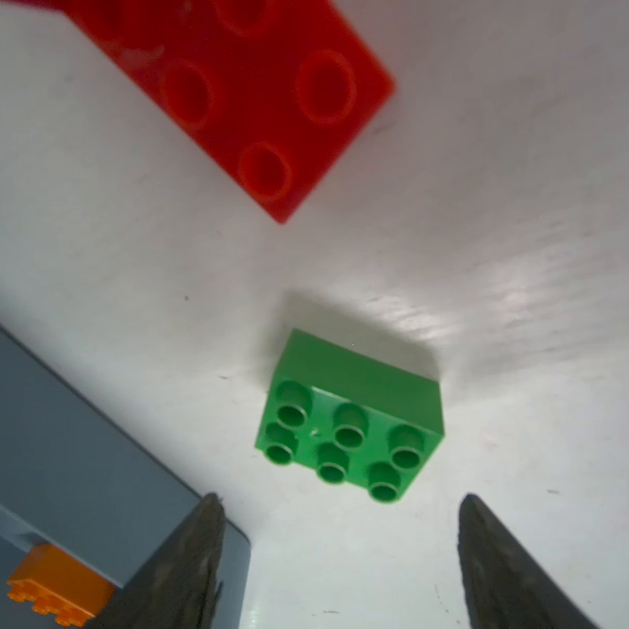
Straight-line range from the fingertips to the red lego brick seen at x=264, y=75: 9.5 cm.
In the tool frame, the orange lego brick seen at x=54, y=582 is offset from the fingertips by 16.3 cm to the left, 13.3 cm down and 5.3 cm forward.
To point right at the green brick seen at x=351, y=415, I need to shift 0.4 cm to the right and 2.4 cm up.
